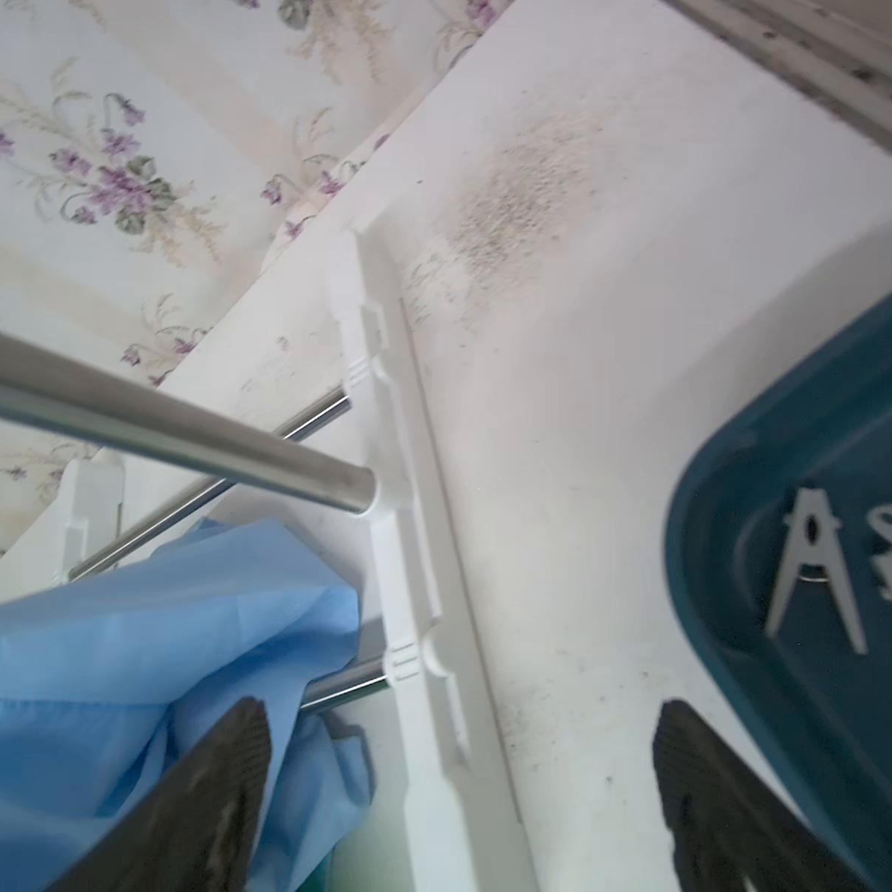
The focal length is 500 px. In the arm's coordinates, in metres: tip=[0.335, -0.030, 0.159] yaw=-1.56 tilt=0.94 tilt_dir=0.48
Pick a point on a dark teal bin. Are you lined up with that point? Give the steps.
Dark teal bin: at (818, 432)
Spot straight below the gripper: (642, 678)
Gap right in the picture ≈ 0.080 m
Gap up in the picture ≈ 0.087 m
Picture right, in the arm's axes = (cos(yaw), sin(yaw)) = (cos(-1.56), sin(-1.56)) = (0.011, -1.000)
Picture up, in the arm's axes = (-sin(yaw), cos(yaw)) = (1.000, 0.011)
Move = gap right × picture right + gap up × picture up = 0.080 × (0.011, -1.000) + 0.087 × (1.000, 0.011) = (0.088, -0.079) m
New position = tip + move = (0.335, -0.030) + (0.088, -0.079) = (0.423, -0.109) m
Length of the move = √(0.088² + (-0.079)²) = 0.118 m
Lined up (within 0.02 m)? 0.118 ≥ 0.02, so no
